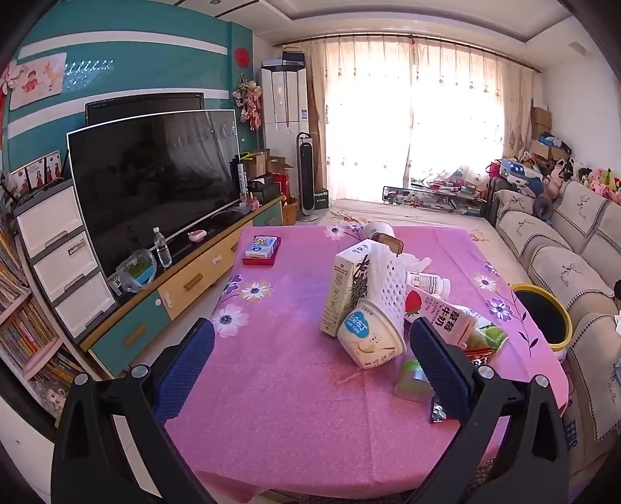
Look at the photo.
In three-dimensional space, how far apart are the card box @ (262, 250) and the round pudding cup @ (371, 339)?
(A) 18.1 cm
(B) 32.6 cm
B
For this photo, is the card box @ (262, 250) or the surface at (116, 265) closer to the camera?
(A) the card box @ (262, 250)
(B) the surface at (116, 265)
A
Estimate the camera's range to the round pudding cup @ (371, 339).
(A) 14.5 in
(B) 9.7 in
B
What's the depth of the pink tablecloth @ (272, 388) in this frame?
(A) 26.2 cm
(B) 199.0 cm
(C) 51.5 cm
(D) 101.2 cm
A
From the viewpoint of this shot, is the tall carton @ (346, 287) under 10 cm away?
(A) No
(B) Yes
A
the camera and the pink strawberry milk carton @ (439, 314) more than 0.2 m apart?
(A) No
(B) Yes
B
